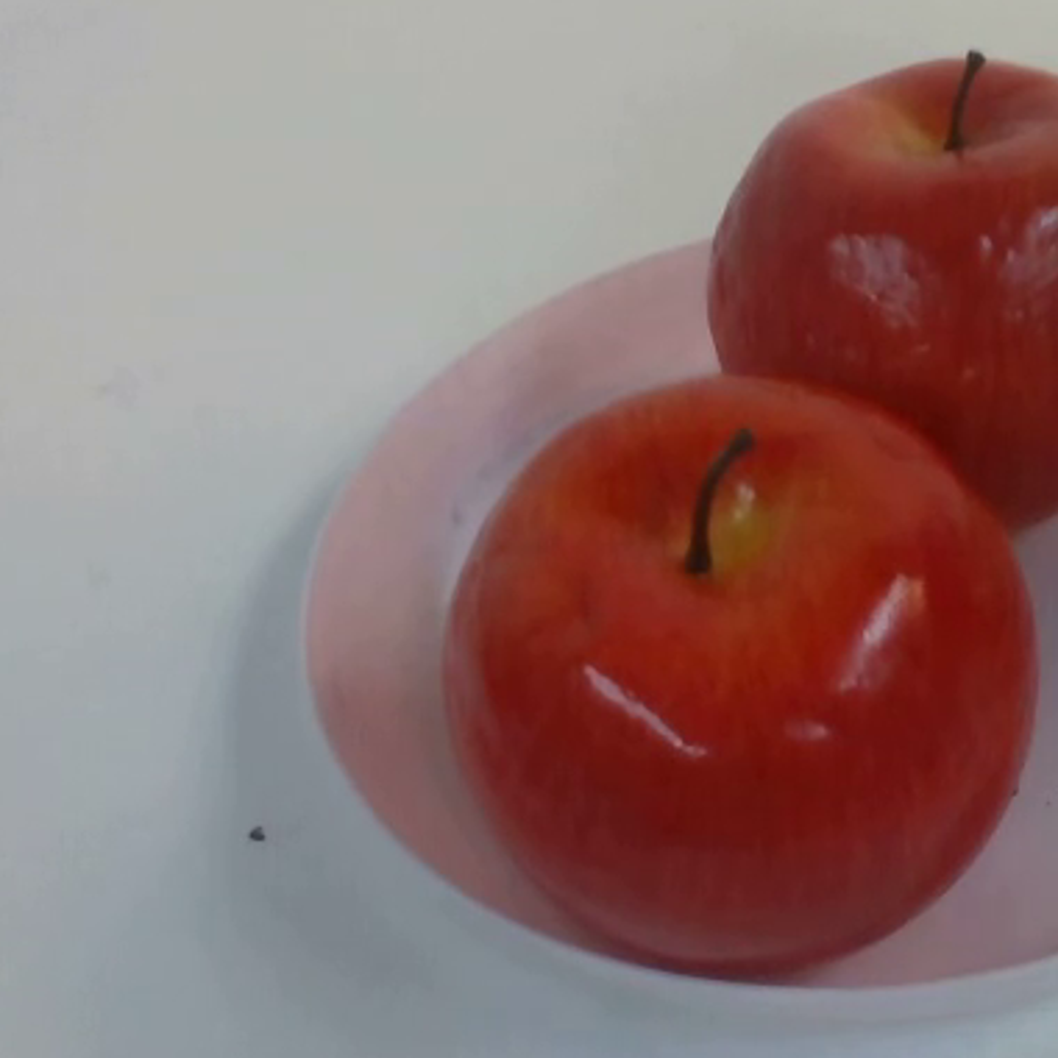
The apple at x=744, y=661 lies at roughly two hundred seven millimetres from the camera.
In reality, the apple at x=744, y=661 is eighty millimetres wide.
